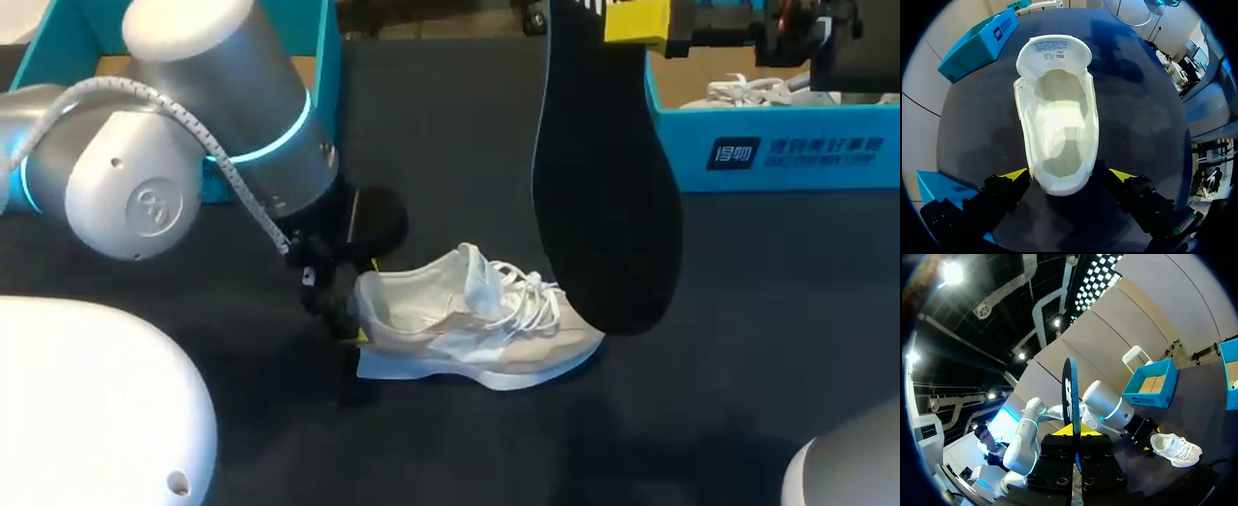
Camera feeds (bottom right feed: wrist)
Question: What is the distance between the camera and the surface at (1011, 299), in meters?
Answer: 2.545

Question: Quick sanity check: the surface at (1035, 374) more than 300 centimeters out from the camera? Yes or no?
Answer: No

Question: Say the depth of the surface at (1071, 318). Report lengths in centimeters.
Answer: 530.5

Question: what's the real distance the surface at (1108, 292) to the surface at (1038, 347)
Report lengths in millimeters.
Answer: 5248

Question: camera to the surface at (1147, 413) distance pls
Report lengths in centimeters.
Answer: 62.0

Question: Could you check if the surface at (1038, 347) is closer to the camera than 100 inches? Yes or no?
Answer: No

